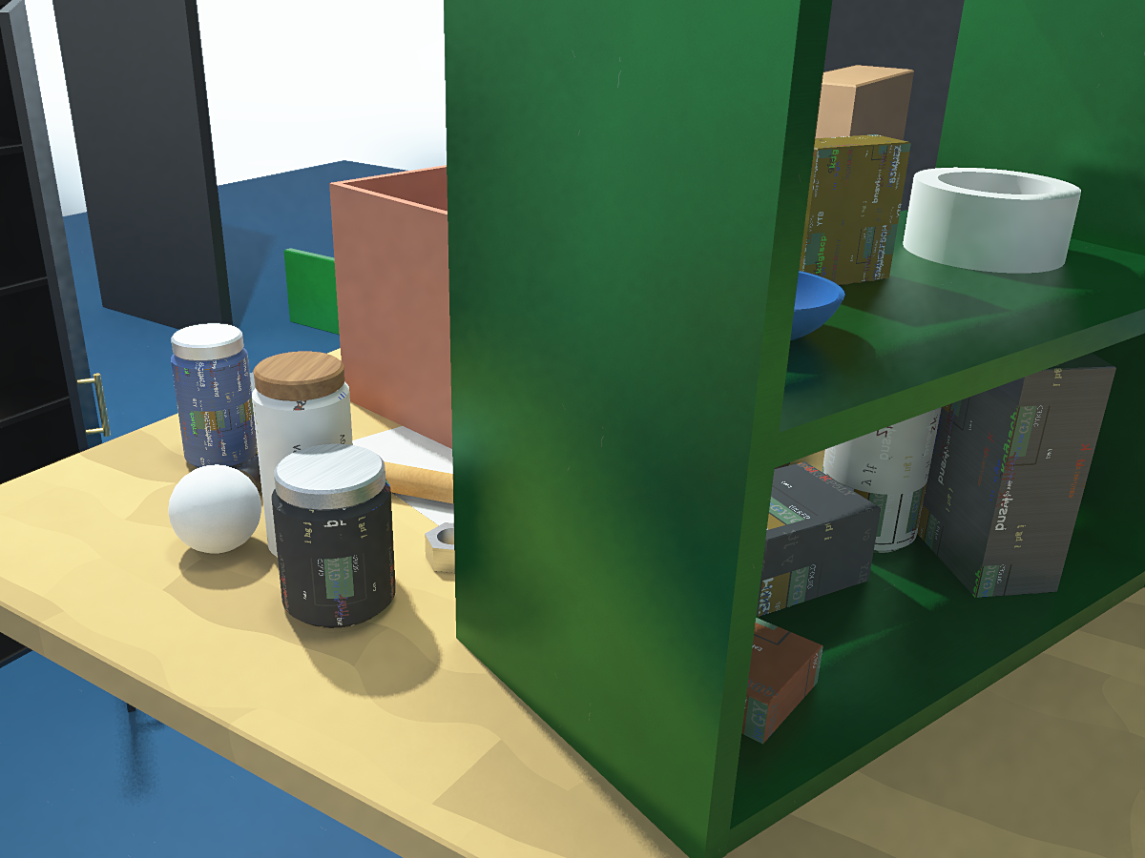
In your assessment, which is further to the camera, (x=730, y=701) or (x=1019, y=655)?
(x=1019, y=655)

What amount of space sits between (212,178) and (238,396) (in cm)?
290.4

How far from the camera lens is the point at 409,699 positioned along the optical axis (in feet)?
2.13

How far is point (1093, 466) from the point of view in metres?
0.80

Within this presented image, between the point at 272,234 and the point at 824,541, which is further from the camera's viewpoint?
the point at 272,234

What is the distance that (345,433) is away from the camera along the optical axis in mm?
759

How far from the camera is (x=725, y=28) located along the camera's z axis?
393 millimetres

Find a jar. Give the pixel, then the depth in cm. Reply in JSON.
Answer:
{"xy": [214, 396], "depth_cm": 88.6}

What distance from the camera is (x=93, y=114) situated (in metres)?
3.70

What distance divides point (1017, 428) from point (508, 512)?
34.2 cm

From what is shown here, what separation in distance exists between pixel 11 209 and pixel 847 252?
1.85 m

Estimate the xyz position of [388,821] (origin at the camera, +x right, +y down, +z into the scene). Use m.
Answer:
(-0.100, 0.213, 0.567)

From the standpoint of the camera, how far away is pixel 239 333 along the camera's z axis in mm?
899

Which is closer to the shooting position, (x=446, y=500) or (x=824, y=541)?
(x=824, y=541)

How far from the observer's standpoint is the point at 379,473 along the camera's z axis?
0.69 meters

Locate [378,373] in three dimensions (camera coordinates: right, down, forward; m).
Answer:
(-0.189, -0.054, 1.019)

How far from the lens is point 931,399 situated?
51.0 cm

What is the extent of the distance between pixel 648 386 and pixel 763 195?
0.11 metres
